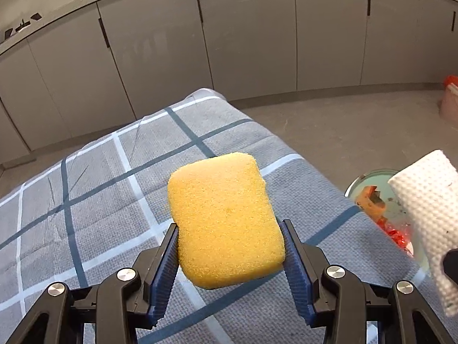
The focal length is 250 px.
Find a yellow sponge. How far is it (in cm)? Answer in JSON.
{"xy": [229, 235], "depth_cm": 10.7}
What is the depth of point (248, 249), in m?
0.103
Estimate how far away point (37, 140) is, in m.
1.162
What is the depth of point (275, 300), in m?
0.184
